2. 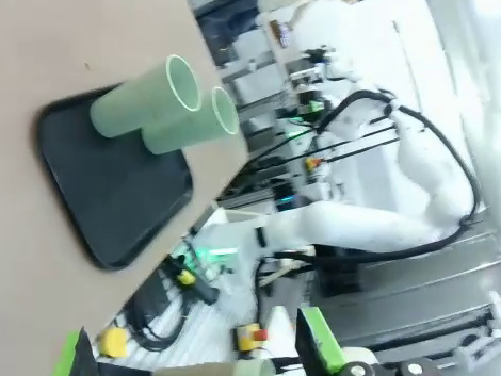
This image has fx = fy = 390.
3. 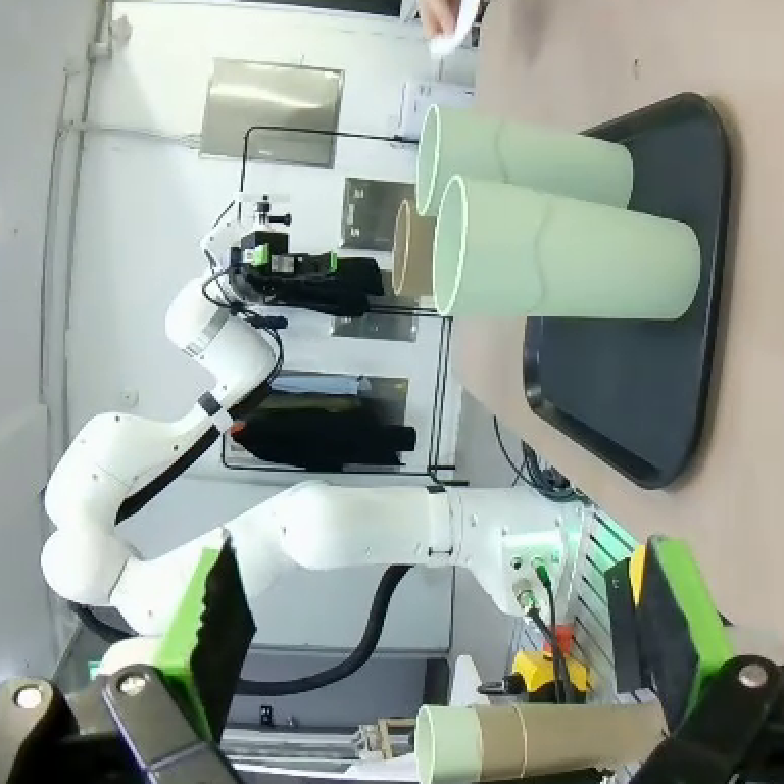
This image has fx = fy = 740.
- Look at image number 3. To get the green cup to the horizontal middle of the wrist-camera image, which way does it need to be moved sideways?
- left
